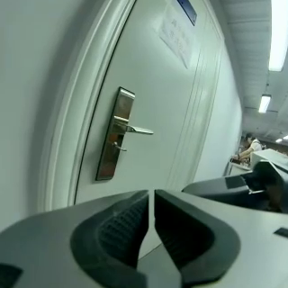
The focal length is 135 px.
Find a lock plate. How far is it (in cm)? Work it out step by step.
Location: (119, 132)
Opposite edges: (104, 180), (127, 90)
Apparent span = sqrt((127 - 104)**2 + (180 - 90)**2) = 93 px
Physical span ~ 32.4 cm
Depth = focal length * physical span / apparent span = 135 * 32.4 / 93 = 47.0 cm
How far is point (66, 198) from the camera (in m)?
0.347
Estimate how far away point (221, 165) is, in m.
2.266
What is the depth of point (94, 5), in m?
0.299
